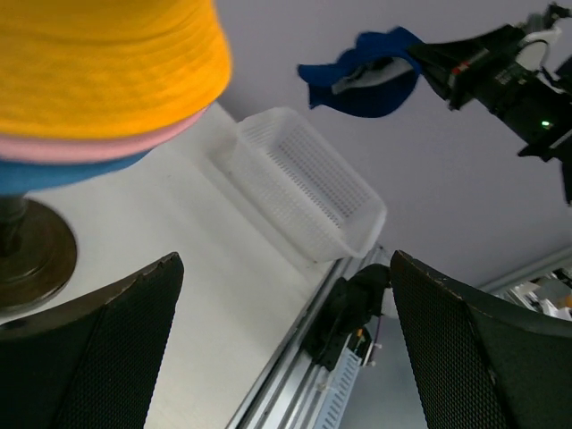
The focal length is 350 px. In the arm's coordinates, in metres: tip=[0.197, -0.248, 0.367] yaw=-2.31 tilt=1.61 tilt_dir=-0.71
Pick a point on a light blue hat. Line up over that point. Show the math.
Light blue hat: pixel (54, 174)
Spot straight below the gripper: (99, 421)
Error right in the picture ≈ -0.102 m
Error up in the picture ≈ 0.050 m
Picture right, in the arm's axes = (cos(yaw), sin(yaw)) = (cos(-2.31), sin(-2.31)) = (-0.674, -0.739)
Picture up, in the arm's axes = (-sin(yaw), cos(yaw)) = (0.739, -0.674)
Move = error right × picture right + error up × picture up = -0.102 × (-0.674, -0.739) + 0.050 × (0.739, -0.674) = (0.106, 0.042) m
Target = tip + move = (0.197, -0.248) + (0.106, 0.042) = (0.303, -0.206) m
Length of the move = √(0.106² + 0.042²) = 0.114 m
Lined up before moving (within 0.02 m)? 0.114 ≥ 0.02, so no
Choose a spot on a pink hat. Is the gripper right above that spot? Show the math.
Pink hat: pixel (81, 148)
Spot straight below the gripper: (99, 421)
Error right in the picture ≈ -0.095 m
Error up in the picture ≈ 0.057 m
Picture right, in the arm's axes = (cos(yaw), sin(yaw)) = (cos(-2.31), sin(-2.31)) = (-0.674, -0.739)
Picture up, in the arm's axes = (-sin(yaw), cos(yaw)) = (0.739, -0.674)
Move = error right × picture right + error up × picture up = -0.095 × (-0.674, -0.739) + 0.057 × (0.739, -0.674) = (0.106, 0.032) m
Target = tip + move = (0.197, -0.248) + (0.106, 0.032) = (0.303, -0.216) m
Length of the move = √(0.106² + 0.032²) = 0.111 m
Lined up (within 0.02 m)? 0.111 ≥ 0.02, so no
